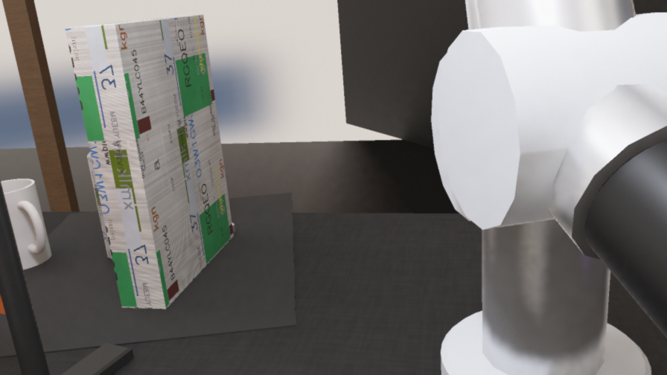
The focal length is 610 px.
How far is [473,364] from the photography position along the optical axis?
420mm

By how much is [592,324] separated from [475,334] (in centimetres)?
9.5

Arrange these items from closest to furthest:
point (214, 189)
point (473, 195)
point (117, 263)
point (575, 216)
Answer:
point (575, 216)
point (473, 195)
point (117, 263)
point (214, 189)

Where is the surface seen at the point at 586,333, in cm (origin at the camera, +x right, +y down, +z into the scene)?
(16.1, 9.3, 38.5)

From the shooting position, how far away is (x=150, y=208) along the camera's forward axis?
57.5cm

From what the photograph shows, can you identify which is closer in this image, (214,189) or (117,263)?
(117,263)

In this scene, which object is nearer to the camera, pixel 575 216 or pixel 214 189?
pixel 575 216

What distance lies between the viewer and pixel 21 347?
0.435 m

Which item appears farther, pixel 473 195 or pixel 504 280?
pixel 504 280

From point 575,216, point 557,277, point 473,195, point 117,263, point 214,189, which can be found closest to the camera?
point 575,216

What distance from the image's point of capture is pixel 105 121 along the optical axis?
21.69 inches

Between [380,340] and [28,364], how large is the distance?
0.275 metres

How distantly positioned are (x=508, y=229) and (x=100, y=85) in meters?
0.376

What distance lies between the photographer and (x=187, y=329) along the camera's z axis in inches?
22.17

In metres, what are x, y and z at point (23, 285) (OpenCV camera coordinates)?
(-0.219, 0.069, 0.428)

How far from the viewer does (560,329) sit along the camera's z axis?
380 mm

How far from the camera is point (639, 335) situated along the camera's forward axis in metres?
0.500

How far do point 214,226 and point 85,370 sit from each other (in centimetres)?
25.6

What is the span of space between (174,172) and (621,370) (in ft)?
1.443

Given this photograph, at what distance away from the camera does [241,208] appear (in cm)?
88.2

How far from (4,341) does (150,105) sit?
0.260 m

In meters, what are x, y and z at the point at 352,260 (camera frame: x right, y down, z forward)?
(0.021, 0.083, 0.683)

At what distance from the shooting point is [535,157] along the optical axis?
0.278 meters
